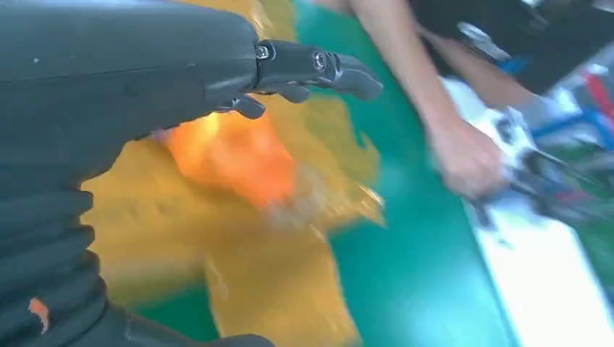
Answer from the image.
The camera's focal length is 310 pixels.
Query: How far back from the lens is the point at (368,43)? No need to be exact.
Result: 23 inches
